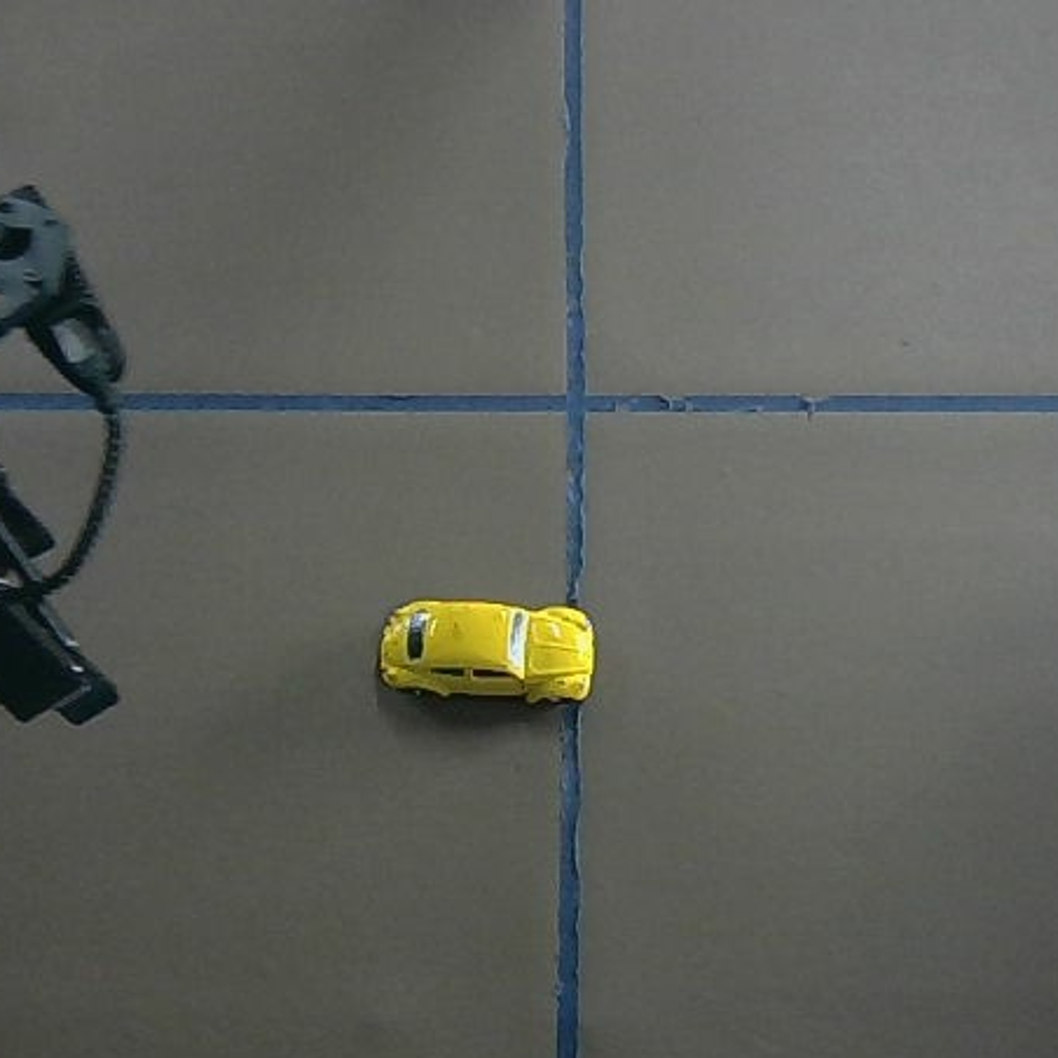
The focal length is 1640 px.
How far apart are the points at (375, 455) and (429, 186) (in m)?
0.17
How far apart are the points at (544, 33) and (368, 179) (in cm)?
14.4
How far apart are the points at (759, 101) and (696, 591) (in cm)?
31.7
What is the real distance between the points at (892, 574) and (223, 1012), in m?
0.40
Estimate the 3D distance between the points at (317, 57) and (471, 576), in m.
0.35
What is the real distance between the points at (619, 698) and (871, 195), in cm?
33.8
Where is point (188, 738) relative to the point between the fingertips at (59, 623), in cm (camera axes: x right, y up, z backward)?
1.6, -6.0, -14.5
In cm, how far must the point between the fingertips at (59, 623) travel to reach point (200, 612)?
17.2
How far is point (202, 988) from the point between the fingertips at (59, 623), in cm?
20.8
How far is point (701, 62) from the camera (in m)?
0.98
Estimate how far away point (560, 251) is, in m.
0.93
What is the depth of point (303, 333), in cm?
90.7
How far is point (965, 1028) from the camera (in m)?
0.79
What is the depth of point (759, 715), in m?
0.83
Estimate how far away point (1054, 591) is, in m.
0.86
